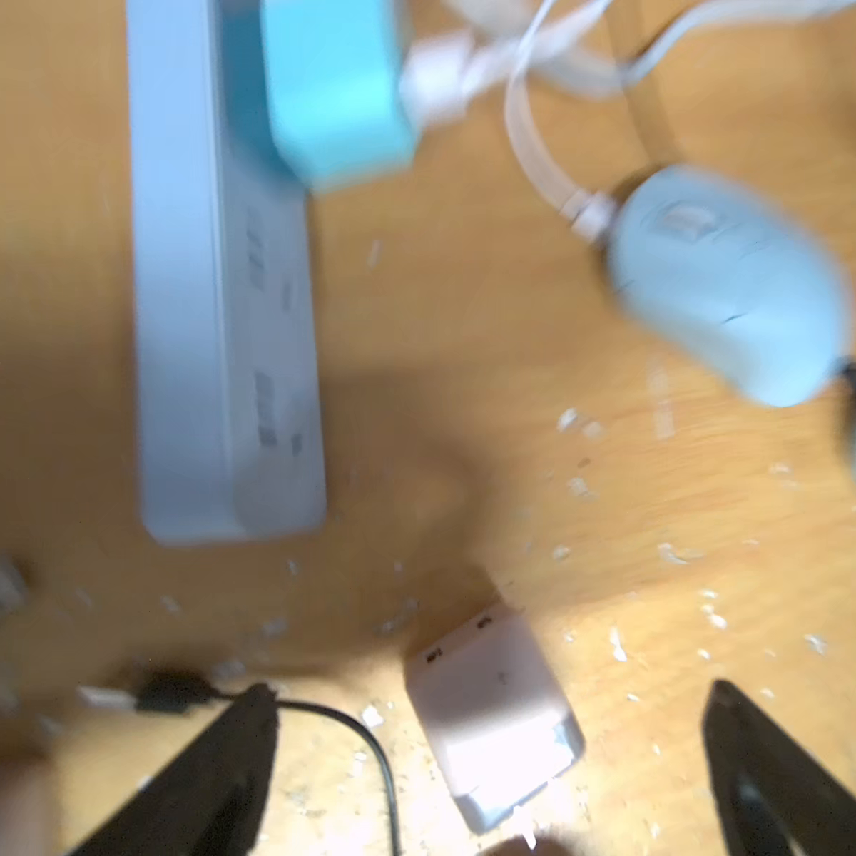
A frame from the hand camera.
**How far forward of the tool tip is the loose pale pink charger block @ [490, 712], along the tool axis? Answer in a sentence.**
In the gripper's forward direction, the gap from the tips to the loose pale pink charger block @ [490, 712] measures 2.4 cm.

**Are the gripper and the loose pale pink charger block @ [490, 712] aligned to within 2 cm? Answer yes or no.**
no

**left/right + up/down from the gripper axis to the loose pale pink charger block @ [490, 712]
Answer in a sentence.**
To center the loose pale pink charger block @ [490, 712] on the tool axis, the gripper moves 0.3 cm to the right and 3.7 cm down.

